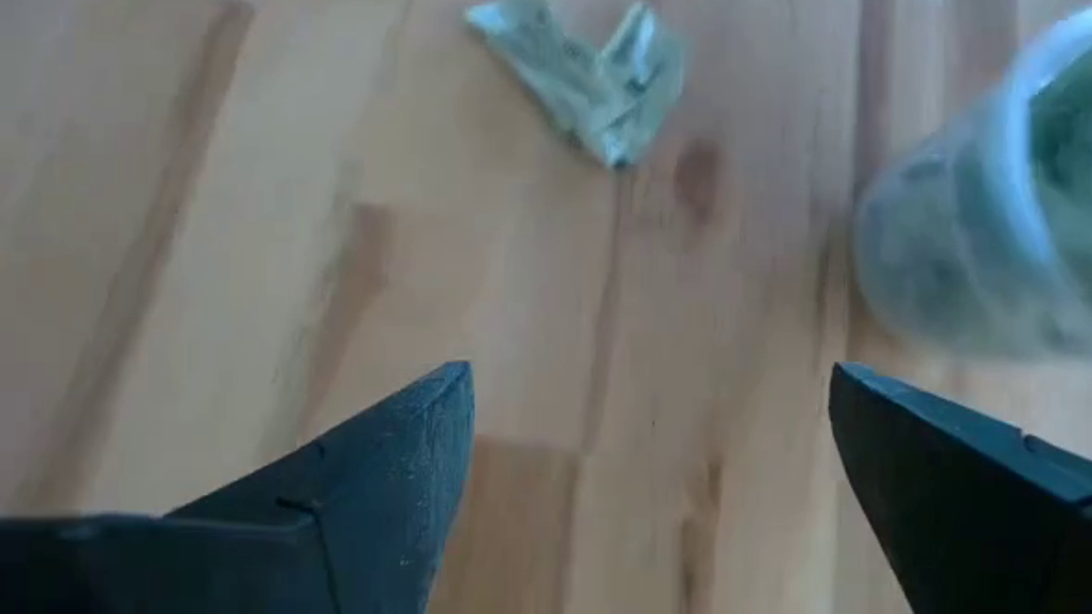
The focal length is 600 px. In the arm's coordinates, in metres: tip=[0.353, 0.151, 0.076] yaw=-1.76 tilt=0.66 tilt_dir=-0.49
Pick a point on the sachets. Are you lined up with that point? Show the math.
Sachets: at (584, 67)
Spot straight below the gripper: (575, 411)
Gap right in the image: about -0.001 m
Gap up in the image: about 0.117 m
Image right, in the arm's axes = (cos(yaw), sin(yaw)) = (cos(-1.76), sin(-1.76)) = (-0.188, -0.982)
Image up, in the arm's axes = (-sin(yaw), cos(yaw)) = (0.982, -0.188)
Move = gap right * image right + gap up * image up = -0.001 * (-0.188, -0.982) + 0.117 * (0.982, -0.188) = (0.115, -0.021) m
New position = tip + move = (0.353, 0.151) + (0.115, -0.021) = (0.468, 0.130) m
Distance to move = sqrt(0.115^2 + (-0.021)^2) = 0.117 m
Lined up (within 0.02 m)? 0.117 >= 0.02, so no
